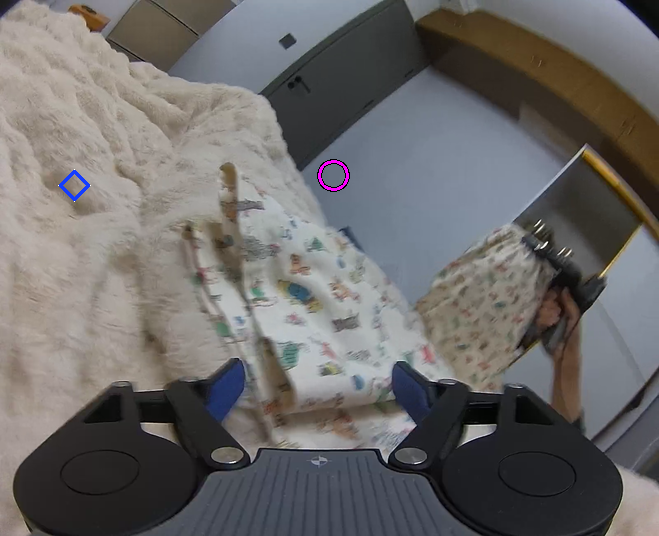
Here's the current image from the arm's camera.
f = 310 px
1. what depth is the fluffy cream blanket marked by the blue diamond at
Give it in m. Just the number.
0.23
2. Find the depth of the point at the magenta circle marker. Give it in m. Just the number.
2.54
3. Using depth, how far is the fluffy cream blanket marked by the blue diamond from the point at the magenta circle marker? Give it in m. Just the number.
2.51
